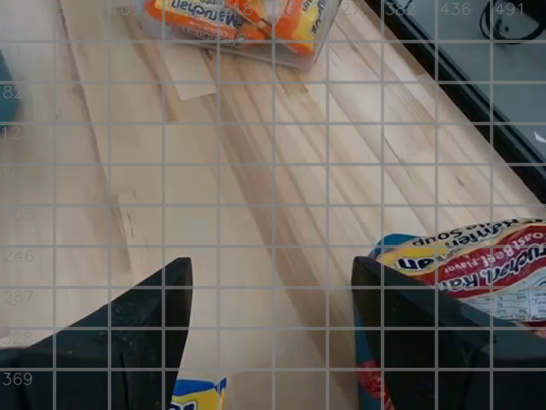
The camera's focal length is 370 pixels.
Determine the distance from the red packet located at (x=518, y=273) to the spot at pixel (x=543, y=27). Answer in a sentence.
I'd say 2456 mm.

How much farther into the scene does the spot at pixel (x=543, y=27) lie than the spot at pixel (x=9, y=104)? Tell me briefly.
Roughly 1720 mm farther from the camera.

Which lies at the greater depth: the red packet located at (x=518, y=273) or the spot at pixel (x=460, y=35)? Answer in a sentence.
The spot at pixel (x=460, y=35) is further away.

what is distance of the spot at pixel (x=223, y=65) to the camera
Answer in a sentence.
The depth is 420 mm.

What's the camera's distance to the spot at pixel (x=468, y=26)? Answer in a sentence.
The spot at pixel (x=468, y=26) sits about 2071 mm away.

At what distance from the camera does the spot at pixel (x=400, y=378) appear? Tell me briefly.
Estimated at 84 mm.

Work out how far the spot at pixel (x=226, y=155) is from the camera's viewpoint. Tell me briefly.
About 357 mm.

